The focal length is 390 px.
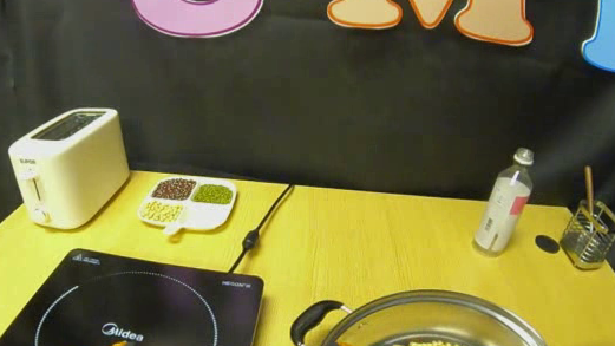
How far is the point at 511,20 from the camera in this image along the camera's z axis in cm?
52.5

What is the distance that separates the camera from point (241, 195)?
2.221ft

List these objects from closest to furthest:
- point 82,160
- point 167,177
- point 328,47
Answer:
point 82,160 < point 328,47 < point 167,177

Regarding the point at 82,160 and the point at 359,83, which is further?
the point at 359,83

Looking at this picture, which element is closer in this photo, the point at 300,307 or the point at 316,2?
the point at 300,307

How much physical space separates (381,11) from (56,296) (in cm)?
64.8

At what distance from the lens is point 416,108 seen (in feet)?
2.093

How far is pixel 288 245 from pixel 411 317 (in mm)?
244

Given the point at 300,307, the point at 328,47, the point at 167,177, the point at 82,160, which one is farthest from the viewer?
the point at 167,177

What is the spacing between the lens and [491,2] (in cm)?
51.6

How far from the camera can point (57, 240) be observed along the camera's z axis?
1.627 ft

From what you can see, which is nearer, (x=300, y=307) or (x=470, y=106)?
(x=300, y=307)

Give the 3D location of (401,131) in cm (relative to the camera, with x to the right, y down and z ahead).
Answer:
(17.2, -8.4, 66.3)

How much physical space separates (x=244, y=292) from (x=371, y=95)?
422mm

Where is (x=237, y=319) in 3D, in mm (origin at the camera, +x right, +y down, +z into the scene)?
(-69, 176, 367)

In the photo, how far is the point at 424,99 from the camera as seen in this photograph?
2.065 ft

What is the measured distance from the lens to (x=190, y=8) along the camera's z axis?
0.578m

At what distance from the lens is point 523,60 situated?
1.846 ft

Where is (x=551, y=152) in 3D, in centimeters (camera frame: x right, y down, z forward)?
(49.4, -5.1, 63.9)

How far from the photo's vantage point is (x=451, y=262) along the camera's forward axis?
0.546 meters

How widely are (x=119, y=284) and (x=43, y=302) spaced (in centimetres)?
9.7

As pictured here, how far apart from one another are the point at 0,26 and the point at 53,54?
17.3 centimetres

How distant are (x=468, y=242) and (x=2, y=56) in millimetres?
1028
